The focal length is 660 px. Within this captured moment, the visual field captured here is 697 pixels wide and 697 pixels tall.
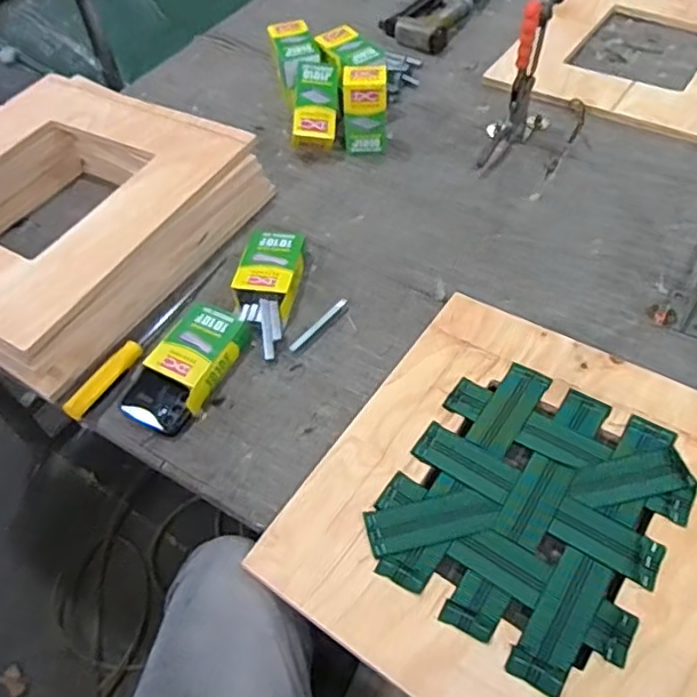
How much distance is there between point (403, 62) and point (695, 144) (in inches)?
19.74

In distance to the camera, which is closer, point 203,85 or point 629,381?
point 629,381

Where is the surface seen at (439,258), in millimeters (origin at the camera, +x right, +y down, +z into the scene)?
(122, -120, 882)

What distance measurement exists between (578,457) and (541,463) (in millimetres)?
39

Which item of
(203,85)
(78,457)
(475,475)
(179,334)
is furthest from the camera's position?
(78,457)

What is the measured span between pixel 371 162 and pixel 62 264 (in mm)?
484

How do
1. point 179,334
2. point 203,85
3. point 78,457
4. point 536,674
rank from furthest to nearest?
point 78,457, point 203,85, point 179,334, point 536,674

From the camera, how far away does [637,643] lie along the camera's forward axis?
561 millimetres

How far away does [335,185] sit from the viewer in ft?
3.286

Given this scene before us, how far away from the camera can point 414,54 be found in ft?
3.919

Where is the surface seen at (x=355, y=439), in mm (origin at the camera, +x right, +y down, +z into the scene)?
(8, 97, 704)

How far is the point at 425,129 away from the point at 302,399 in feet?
1.758

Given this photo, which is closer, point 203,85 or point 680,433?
point 680,433

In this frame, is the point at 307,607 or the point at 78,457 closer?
the point at 307,607

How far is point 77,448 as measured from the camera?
1.323m

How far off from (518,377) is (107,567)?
85.8 cm

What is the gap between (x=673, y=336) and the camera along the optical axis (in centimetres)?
78.0

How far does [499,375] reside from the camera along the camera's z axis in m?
0.744

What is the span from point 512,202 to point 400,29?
0.482 meters

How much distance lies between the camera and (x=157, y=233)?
83.9 centimetres

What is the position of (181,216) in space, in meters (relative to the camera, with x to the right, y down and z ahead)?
(-0.220, -0.174, 0.864)

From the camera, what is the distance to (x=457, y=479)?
26.30 inches

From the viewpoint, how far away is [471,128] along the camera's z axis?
1053 mm
